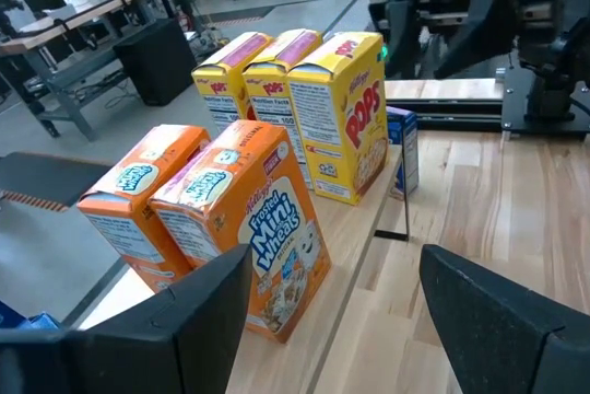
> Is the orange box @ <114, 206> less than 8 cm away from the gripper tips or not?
no
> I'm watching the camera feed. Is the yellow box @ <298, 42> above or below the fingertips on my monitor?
above
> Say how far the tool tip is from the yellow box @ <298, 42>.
22.2 cm
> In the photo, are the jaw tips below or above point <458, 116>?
below
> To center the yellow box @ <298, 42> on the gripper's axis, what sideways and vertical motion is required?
left: 1.9 cm / up: 7.7 cm
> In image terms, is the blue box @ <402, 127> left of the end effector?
no
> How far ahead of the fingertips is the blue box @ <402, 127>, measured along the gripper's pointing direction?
33.7 cm
